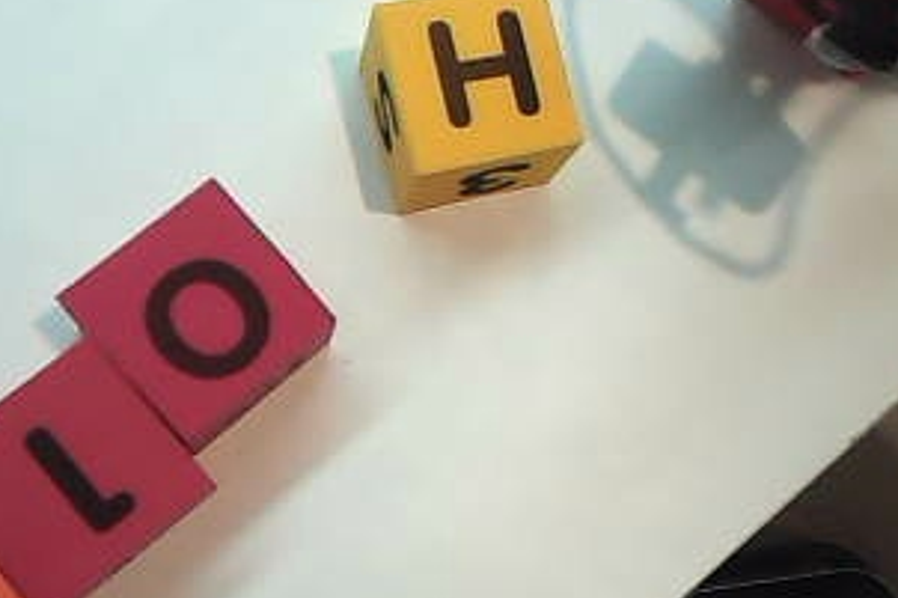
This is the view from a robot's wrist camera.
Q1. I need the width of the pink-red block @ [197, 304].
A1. 4.9 cm.

